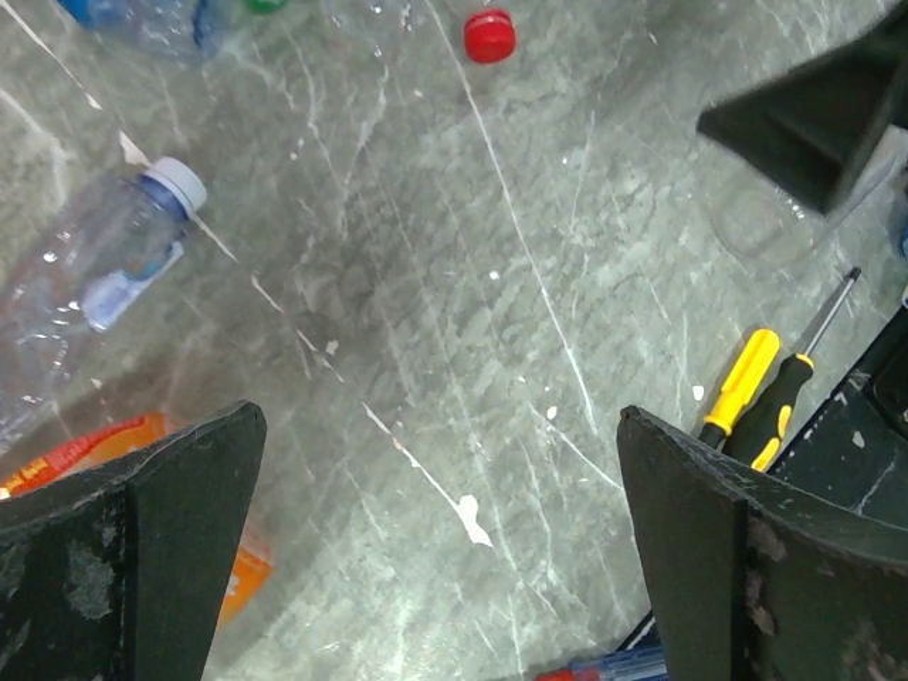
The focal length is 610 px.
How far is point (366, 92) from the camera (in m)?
0.40
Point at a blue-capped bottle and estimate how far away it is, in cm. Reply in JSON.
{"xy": [175, 29], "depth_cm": 34.4}
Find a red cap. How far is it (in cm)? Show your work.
Position in the image: (488, 27)
Edges: (464, 36), (515, 36)
Apparent size = 515 - 464 = 51 px
True size: about 3.2 cm
Depth = focal length * true size / apparent size = 610 * 3.2 / 51 = 38.3 cm
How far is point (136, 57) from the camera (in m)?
0.37
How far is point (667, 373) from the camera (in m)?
0.41
